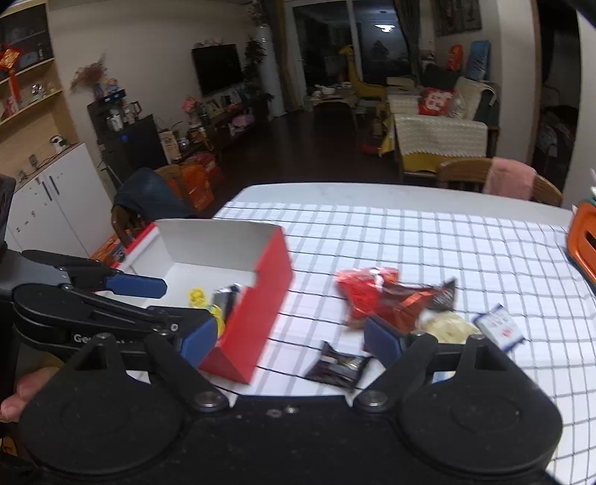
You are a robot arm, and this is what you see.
So how far away from us is the spot at pixel x=339, y=253 in this picture?
0.501 meters.

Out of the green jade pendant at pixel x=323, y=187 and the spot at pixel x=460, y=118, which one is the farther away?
Can't see any green jade pendant.

